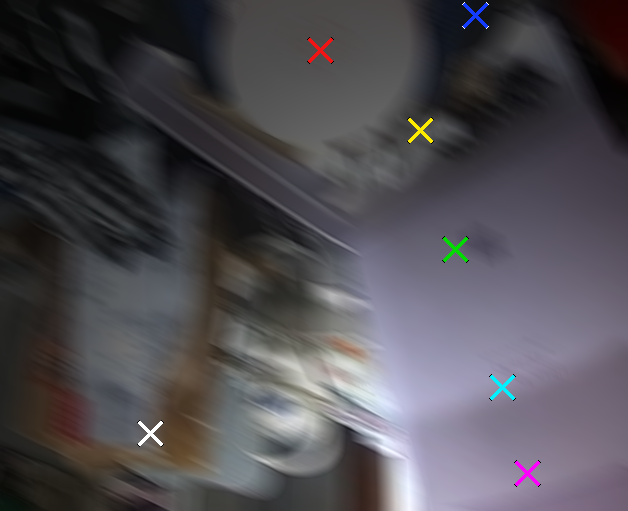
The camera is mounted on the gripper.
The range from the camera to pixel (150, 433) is 28.5 centimetres.
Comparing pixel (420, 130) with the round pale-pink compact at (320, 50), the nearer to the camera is the round pale-pink compact at (320, 50).
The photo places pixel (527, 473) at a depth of 25.7 centimetres.
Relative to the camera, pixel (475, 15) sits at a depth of 7.7 centimetres.
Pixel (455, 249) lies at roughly 31.1 centimetres from the camera.
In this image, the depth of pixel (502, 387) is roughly 27.7 centimetres.
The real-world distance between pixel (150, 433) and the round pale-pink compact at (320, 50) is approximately 27.8 centimetres.
